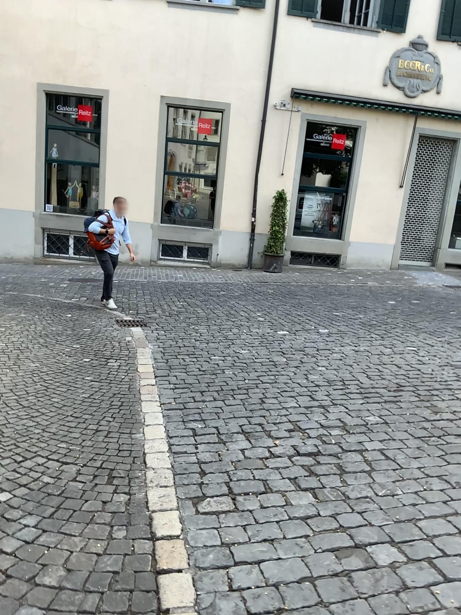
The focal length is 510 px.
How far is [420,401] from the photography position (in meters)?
4.08

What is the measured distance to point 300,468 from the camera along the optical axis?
9.60 ft

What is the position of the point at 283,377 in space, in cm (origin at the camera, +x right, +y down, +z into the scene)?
(47, 64, 461)

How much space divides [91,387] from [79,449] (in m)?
1.18

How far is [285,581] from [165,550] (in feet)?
1.68

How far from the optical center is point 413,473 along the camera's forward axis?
2887 mm

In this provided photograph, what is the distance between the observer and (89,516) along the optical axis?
7.68 ft

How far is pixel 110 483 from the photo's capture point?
8.73 ft

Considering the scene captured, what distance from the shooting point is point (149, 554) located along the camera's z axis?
2096 millimetres

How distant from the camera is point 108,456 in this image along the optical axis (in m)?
2.97

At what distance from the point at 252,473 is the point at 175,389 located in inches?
59.5

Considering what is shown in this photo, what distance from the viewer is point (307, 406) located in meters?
3.93

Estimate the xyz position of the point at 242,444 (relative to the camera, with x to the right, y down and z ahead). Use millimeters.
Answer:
(69, 874, 3223)

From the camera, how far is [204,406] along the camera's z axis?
3.86 meters

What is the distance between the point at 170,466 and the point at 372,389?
83.8 inches

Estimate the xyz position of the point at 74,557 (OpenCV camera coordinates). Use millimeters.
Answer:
(-629, 1007, 2047)

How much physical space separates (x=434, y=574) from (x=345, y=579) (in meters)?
0.36
